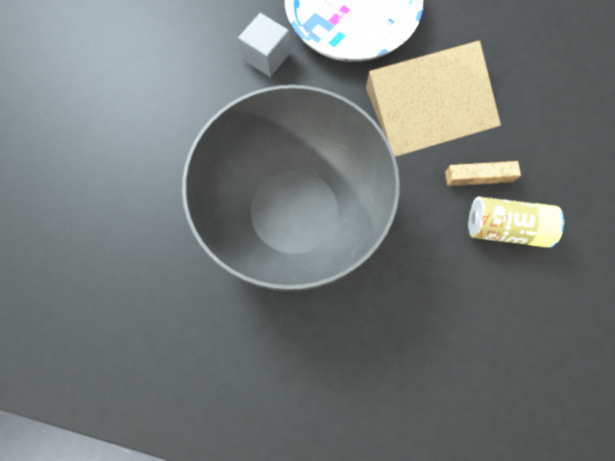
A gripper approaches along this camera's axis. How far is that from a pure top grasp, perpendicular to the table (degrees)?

15

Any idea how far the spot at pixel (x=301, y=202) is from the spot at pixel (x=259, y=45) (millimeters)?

141

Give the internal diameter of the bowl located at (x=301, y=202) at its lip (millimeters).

143

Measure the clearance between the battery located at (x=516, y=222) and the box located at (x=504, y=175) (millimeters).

18

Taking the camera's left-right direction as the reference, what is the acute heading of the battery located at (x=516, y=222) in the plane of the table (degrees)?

8

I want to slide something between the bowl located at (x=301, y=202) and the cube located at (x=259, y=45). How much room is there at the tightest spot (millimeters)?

65

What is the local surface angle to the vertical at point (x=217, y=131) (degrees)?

4

